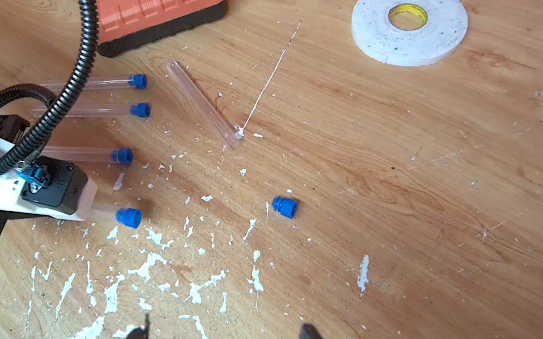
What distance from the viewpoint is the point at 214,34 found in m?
0.44

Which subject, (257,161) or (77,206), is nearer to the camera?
(77,206)

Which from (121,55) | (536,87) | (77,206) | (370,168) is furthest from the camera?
(121,55)

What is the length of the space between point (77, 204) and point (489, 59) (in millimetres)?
433

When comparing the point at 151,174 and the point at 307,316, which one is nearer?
the point at 307,316

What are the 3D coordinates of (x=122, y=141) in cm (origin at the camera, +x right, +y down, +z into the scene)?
(-17.6, -3.1, 37.5)

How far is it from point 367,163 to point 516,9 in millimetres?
263

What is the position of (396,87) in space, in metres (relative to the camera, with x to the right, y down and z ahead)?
(0.131, -0.084, 0.386)

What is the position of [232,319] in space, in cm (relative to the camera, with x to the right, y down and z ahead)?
(-3.5, 11.8, 29.2)

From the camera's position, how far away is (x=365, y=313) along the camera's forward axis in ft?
0.96

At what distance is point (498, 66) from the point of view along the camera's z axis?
392 mm

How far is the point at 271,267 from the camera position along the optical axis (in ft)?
1.01

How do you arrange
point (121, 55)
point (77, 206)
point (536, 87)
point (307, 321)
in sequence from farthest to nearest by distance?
point (121, 55) > point (536, 87) > point (307, 321) > point (77, 206)

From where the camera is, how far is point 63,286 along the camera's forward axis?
12.06 inches

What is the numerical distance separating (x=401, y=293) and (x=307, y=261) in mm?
76

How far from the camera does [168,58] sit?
426mm

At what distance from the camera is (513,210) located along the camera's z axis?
324 mm

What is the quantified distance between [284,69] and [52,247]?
0.31m

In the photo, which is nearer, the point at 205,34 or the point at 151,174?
the point at 151,174

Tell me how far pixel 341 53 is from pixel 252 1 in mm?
150

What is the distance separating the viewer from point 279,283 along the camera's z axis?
0.30 meters

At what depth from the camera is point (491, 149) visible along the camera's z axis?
350 millimetres

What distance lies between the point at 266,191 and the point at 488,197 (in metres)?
0.19
